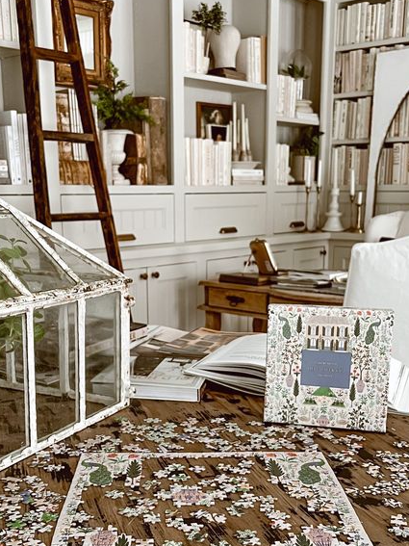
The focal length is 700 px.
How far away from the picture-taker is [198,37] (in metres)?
4.32

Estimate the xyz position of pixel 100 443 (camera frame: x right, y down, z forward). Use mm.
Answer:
(-166, 272, 1100)

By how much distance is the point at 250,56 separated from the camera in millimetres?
4615

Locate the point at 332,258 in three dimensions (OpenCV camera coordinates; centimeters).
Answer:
(99, -11, 548)

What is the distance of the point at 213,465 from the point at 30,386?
0.30 meters

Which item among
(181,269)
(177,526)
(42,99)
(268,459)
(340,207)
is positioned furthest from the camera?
(340,207)

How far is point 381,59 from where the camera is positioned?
4.98 meters

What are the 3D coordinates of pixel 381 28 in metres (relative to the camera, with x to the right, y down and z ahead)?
(1.21, -1.66, 5.02)

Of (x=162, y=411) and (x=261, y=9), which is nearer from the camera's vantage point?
(x=162, y=411)

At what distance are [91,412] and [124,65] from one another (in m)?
3.41

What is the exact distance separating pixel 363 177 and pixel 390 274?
11.8 ft

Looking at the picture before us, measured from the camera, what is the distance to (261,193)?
483 centimetres

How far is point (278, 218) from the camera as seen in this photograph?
16.4ft

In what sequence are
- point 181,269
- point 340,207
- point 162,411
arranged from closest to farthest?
point 162,411, point 181,269, point 340,207

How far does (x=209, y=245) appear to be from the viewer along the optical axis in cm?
442

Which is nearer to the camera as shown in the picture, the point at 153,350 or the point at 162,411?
the point at 162,411

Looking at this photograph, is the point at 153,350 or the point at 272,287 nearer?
the point at 153,350

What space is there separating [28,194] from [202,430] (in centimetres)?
242

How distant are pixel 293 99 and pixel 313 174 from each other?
564mm

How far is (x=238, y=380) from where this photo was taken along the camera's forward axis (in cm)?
138

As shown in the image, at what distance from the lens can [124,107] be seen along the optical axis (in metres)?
4.03

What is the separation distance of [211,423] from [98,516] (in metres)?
0.38

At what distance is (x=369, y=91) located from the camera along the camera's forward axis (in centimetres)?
513
